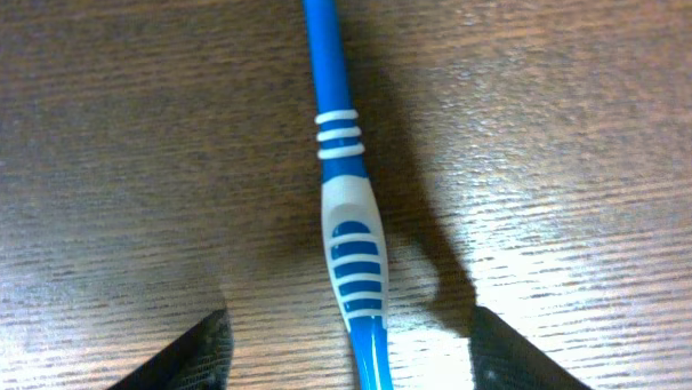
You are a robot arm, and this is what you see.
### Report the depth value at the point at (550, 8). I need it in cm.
7.7 cm.

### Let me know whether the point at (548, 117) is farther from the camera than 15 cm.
No.

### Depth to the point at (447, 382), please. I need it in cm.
10.6 cm.

